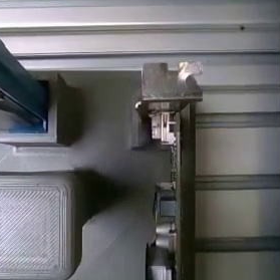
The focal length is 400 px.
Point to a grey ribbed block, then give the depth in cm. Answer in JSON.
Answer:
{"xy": [22, 225], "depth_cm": 10.2}

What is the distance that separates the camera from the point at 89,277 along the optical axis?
23.8 centimetres

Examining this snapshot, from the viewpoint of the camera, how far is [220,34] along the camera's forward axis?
0.851 feet

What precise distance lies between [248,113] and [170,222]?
0.112 m

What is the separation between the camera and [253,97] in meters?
0.257

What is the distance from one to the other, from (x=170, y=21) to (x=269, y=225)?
0.145 m

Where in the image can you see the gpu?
(183,211)

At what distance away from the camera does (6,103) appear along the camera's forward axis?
0.167m

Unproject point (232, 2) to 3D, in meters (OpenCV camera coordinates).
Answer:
(0.060, -0.089, 0.261)

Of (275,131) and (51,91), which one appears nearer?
(51,91)

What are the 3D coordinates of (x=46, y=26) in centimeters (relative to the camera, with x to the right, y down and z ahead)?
(-6.1, -7.4, 25.8)

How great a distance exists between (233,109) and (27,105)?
0.440 ft

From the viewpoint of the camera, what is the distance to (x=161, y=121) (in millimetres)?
179

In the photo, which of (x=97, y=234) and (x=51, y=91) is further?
(x=97, y=234)

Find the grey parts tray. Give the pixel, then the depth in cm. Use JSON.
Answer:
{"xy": [111, 143], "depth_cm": 24.5}

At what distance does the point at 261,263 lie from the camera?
24.8cm

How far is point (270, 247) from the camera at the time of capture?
0.818 feet

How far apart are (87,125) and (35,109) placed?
5.4 centimetres

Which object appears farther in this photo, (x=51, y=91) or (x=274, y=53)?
(x=274, y=53)

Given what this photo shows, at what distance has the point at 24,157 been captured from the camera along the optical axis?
24.3 cm
